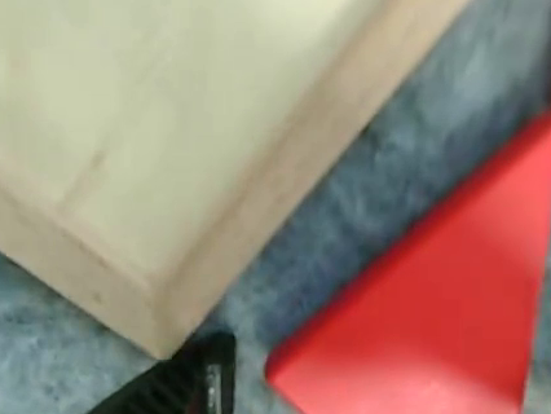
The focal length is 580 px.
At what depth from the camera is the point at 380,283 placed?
0.103m

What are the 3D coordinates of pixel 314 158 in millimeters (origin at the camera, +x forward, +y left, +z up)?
(98, -7, 8)

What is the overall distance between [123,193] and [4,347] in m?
0.042

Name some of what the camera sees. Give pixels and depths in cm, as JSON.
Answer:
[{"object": "square wooden tray", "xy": [333, 144], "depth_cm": 9.8}]

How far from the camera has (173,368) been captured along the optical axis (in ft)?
0.344

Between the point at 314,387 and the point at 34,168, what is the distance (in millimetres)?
64

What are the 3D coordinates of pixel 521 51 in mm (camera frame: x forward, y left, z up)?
(103, -42, 27)

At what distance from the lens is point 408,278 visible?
10.2 cm

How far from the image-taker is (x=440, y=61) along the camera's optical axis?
103 millimetres

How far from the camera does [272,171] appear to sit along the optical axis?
99mm

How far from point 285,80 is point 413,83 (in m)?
0.023

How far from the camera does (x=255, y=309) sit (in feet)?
0.373

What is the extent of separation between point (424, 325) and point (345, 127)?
38 mm

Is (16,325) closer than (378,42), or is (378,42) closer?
(378,42)

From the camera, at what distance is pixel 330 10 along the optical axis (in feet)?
0.322

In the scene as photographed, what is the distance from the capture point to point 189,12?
9.8cm

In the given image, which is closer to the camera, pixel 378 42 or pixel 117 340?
pixel 378 42
